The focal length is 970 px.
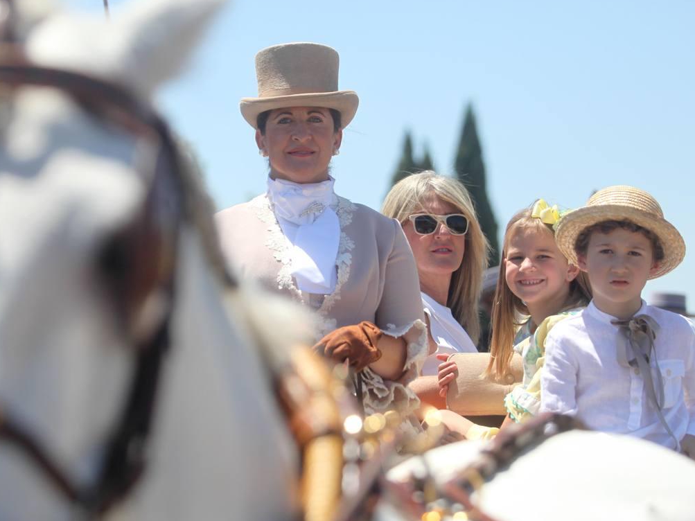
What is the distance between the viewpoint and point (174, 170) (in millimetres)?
1179

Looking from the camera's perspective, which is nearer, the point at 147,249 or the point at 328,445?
the point at 147,249

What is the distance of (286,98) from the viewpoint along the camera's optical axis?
3.74 metres

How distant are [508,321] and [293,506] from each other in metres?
3.53

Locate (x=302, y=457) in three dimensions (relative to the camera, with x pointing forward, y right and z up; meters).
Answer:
(1.43, -0.07, -0.29)

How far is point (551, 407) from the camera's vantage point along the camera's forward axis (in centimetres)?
354

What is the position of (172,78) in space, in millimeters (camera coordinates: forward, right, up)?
(1236, -225, 234)

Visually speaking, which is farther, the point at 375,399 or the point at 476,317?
the point at 476,317

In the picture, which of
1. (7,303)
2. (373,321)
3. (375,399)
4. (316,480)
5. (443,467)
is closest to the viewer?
(7,303)

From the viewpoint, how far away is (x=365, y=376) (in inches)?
119

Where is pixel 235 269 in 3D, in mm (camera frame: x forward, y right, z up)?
(1445, -167, -14)

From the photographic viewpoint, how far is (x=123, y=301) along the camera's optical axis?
104cm

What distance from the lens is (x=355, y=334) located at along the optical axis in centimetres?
284

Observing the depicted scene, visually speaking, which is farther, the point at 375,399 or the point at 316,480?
the point at 375,399

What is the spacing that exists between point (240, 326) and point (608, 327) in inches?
100

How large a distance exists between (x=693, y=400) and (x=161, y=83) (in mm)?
2892

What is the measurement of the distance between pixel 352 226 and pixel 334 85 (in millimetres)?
642

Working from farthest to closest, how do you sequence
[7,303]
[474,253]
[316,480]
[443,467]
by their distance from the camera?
[474,253]
[443,467]
[316,480]
[7,303]

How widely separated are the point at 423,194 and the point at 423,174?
20 centimetres

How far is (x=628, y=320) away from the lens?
3663 mm

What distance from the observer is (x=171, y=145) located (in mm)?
1194

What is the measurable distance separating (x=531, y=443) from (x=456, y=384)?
1532 millimetres

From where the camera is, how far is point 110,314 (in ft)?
3.40
